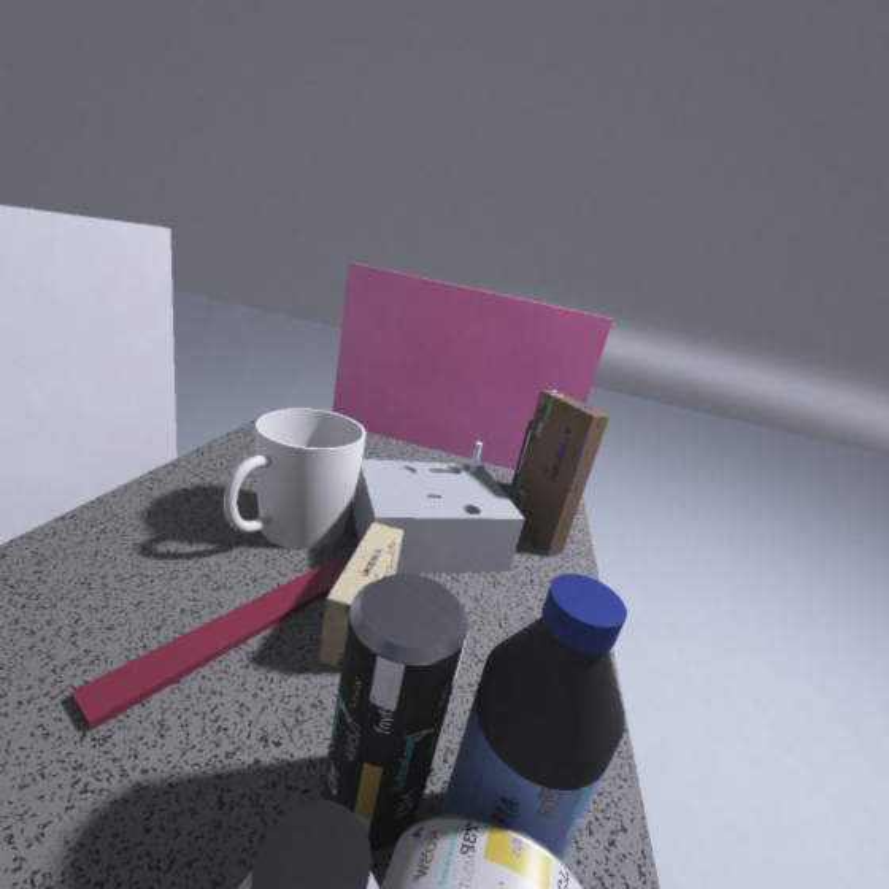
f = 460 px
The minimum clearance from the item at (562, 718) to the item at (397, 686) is 0.4 in.
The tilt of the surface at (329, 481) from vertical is 3°.
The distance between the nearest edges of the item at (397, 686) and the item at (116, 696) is 4.4 in.
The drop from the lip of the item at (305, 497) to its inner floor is 4.1 in.
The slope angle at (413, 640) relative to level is 2°.
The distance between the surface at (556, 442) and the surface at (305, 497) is 10.2 in.
